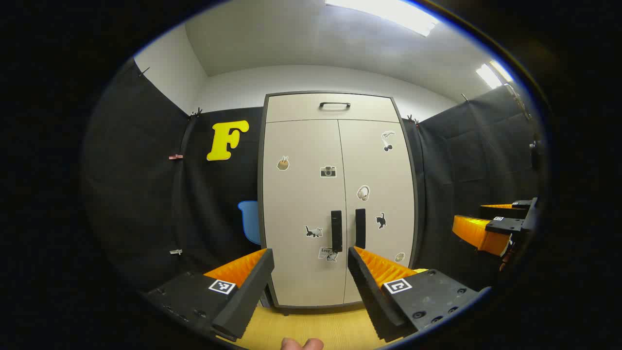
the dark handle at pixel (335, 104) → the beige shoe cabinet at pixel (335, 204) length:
41.3 centimeters
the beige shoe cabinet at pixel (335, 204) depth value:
45.3 centimeters
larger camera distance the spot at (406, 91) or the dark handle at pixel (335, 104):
The spot at (406, 91)
